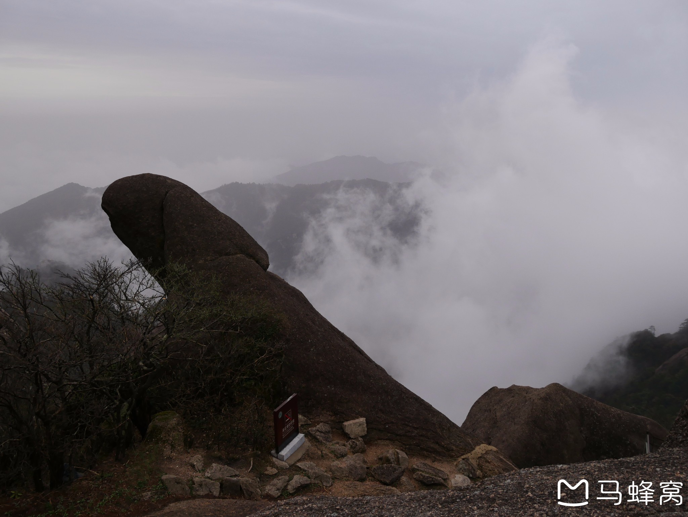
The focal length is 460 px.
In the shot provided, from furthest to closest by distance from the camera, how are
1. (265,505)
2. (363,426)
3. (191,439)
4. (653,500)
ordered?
1. (363,426)
2. (191,439)
3. (265,505)
4. (653,500)

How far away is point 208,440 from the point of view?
13273 mm

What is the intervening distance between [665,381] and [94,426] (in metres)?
54.9

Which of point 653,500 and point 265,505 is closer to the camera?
point 653,500

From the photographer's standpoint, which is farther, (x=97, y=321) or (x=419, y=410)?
(x=419, y=410)

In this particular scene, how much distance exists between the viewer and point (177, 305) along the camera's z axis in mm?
13773

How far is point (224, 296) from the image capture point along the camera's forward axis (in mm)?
17875

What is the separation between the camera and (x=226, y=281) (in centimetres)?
1853

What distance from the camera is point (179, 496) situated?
428 inches

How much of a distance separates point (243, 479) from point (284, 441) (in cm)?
201

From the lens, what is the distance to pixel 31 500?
10000 mm

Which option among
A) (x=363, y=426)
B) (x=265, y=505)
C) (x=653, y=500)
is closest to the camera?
(x=653, y=500)

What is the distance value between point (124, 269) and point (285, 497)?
27.2 feet

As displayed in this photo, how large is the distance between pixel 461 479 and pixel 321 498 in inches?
247

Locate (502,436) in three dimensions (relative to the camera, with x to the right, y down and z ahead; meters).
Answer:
(7.17, 8.03, 20.56)

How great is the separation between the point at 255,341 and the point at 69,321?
5.96 m

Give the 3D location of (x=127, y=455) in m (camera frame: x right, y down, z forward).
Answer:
(-5.78, 5.26, 12.15)

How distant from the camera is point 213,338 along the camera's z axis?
1507 cm

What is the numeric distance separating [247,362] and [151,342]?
12.4ft

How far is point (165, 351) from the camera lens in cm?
1298

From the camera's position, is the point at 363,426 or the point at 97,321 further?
the point at 363,426

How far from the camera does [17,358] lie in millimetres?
9320

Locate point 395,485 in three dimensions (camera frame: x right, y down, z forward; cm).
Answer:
(154, 682, 1370)
